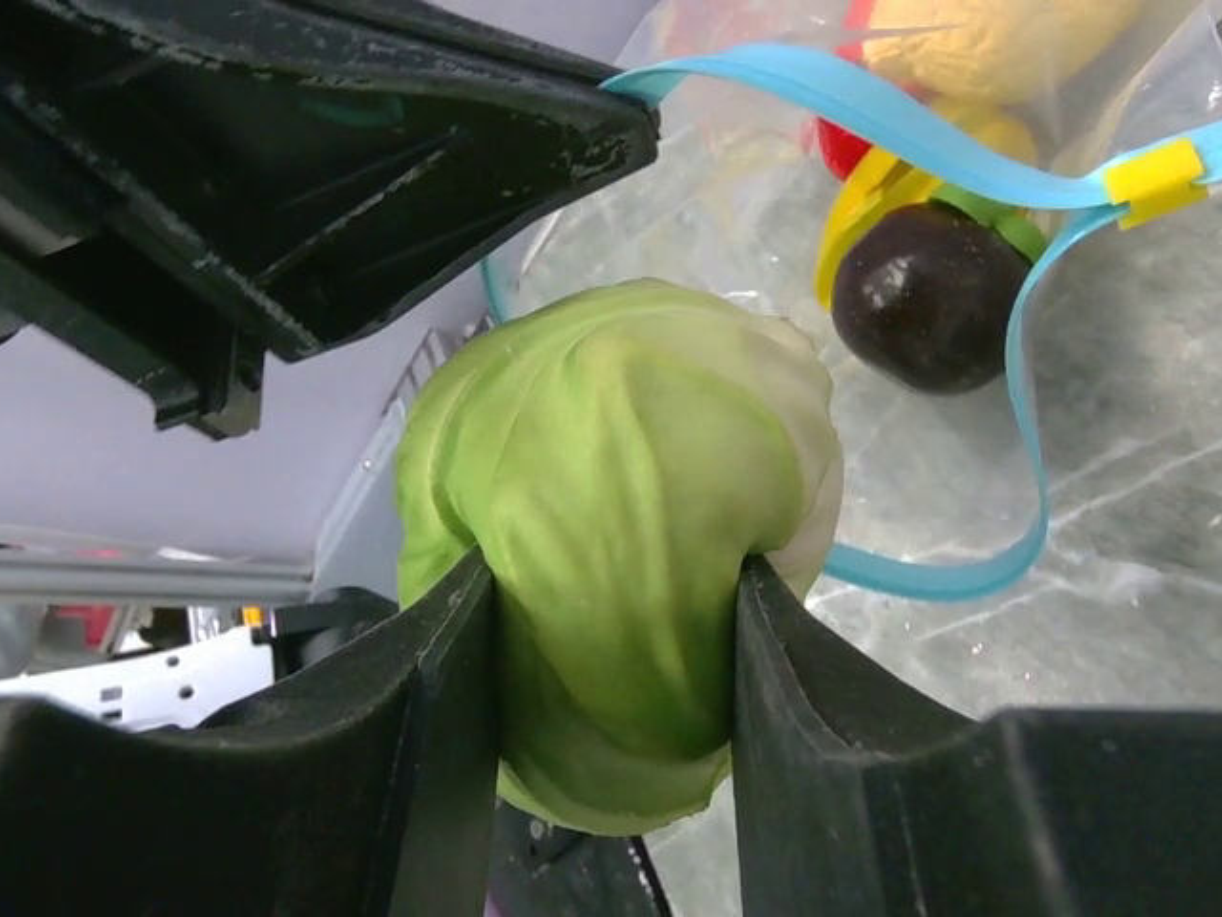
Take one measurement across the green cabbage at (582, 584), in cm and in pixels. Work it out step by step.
True size ~ 8.8 cm
Opposite edges: (506, 800), (686, 290)
Size in pixels = sqrt((686 - 506)**2 + (800 - 290)**2) = 541 px
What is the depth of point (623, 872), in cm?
41.9
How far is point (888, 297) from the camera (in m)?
0.278
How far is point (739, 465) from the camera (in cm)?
12.4
